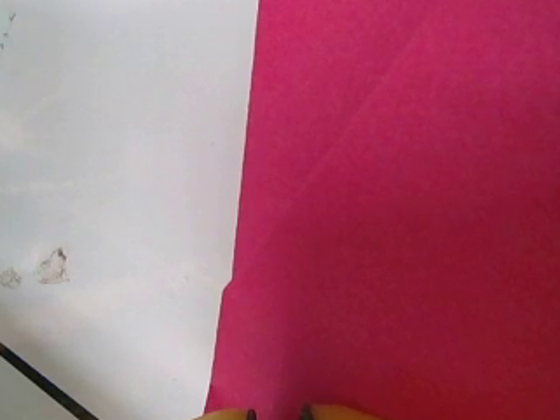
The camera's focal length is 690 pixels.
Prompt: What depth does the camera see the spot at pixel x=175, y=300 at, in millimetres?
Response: 119 millimetres

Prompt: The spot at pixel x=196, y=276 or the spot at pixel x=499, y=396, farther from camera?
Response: the spot at pixel x=196, y=276

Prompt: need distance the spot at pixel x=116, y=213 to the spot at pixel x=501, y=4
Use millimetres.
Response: 83 millimetres

